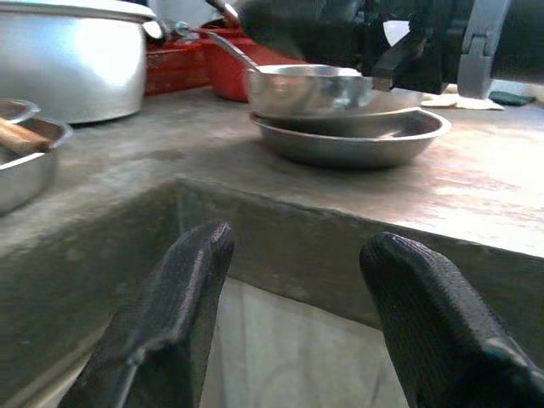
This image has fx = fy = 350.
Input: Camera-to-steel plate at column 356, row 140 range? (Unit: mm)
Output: ~236 mm.
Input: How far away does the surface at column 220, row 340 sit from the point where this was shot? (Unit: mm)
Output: ~336 mm.
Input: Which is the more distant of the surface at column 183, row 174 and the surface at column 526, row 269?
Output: The surface at column 183, row 174.
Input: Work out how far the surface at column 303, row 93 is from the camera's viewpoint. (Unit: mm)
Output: ~245 mm.
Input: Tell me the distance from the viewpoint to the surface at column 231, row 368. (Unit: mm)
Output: ~356 mm.
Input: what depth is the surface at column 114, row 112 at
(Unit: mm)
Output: ~402 mm.
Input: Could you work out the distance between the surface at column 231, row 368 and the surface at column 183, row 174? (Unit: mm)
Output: ~220 mm.
